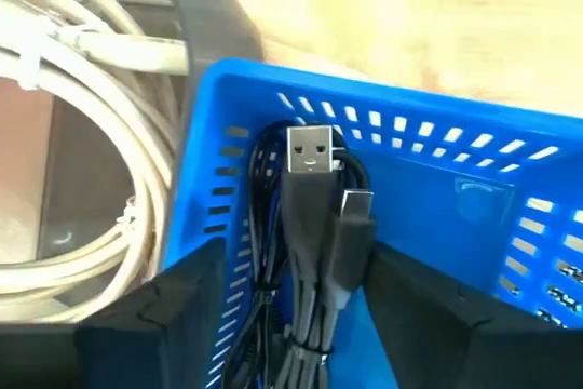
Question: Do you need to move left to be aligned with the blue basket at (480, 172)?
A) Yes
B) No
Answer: B)

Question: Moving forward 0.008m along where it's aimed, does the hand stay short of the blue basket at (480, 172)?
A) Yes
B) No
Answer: A)

